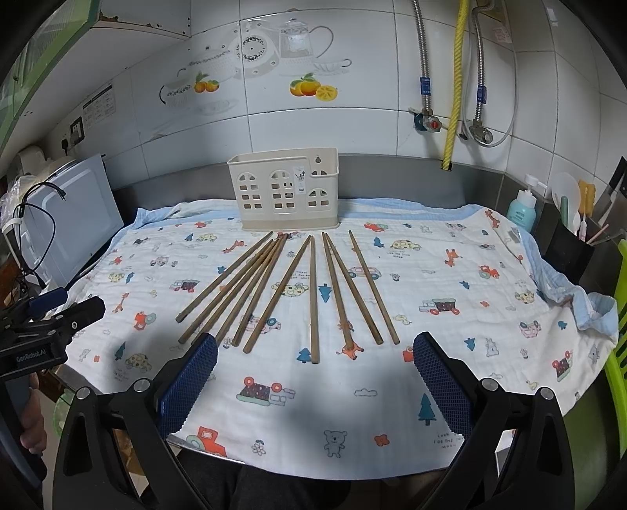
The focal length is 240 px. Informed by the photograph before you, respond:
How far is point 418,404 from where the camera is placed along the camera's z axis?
191 millimetres

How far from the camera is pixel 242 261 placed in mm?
388

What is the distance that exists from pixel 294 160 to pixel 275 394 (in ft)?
1.107

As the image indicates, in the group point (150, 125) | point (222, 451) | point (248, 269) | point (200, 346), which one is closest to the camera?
point (200, 346)

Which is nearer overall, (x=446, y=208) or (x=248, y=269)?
(x=248, y=269)

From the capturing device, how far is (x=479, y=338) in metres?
0.238

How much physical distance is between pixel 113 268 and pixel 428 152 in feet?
2.509

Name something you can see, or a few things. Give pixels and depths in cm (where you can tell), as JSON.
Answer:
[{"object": "cartoon-print cloth", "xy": [431, 274], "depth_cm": 33.5}, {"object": "blue soap bottle", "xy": [521, 208]}, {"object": "yellow hose", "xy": [457, 78]}, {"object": "cream plastic utensil holder", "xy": [288, 188], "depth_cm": 40.2}, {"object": "black tool holder", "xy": [568, 247]}]

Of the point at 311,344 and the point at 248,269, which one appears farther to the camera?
the point at 248,269

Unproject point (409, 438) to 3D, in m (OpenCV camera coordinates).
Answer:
(0.087, 0.155, 0.165)

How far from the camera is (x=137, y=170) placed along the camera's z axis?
0.526 meters

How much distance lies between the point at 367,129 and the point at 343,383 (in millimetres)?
487

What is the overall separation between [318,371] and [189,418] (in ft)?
0.479

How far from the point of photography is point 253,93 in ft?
1.366

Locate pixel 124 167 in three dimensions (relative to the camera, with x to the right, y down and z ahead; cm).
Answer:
(-56.9, -29.9, 51.7)

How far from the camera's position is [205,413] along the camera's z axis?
19.3 centimetres

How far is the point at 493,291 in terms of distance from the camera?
0.966 ft

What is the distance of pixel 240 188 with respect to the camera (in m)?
0.412
